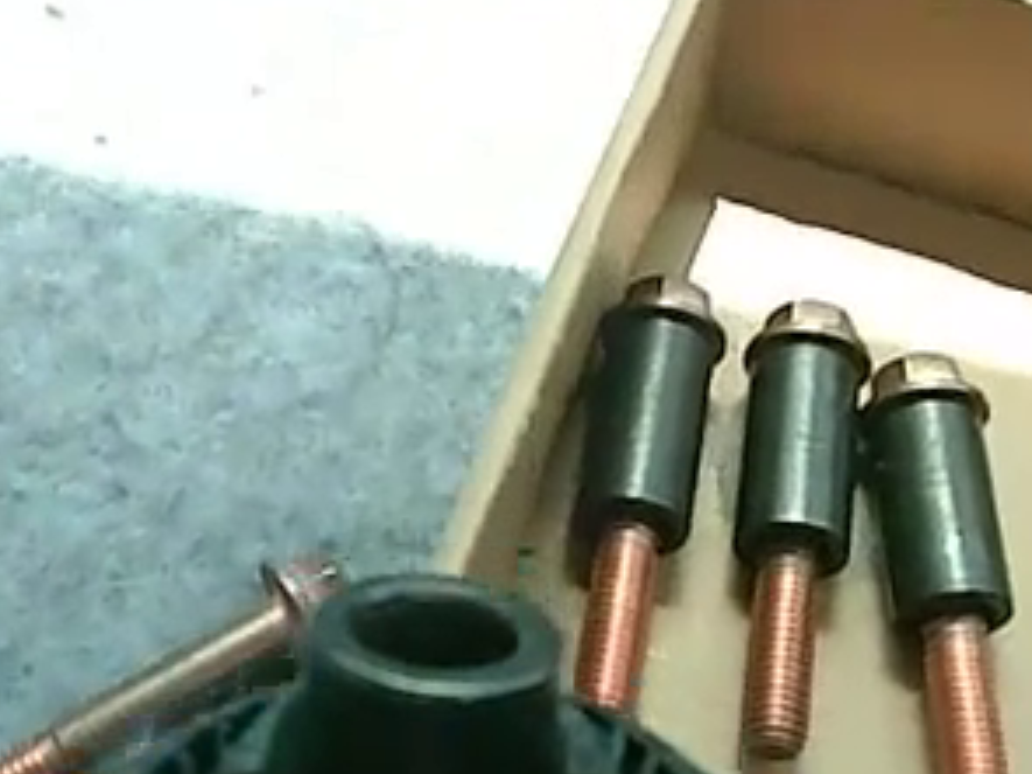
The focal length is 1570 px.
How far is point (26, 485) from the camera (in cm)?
24.6
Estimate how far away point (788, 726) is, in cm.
22.3
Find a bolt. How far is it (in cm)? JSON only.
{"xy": [946, 576], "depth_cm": 23.2}
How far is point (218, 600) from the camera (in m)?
0.238
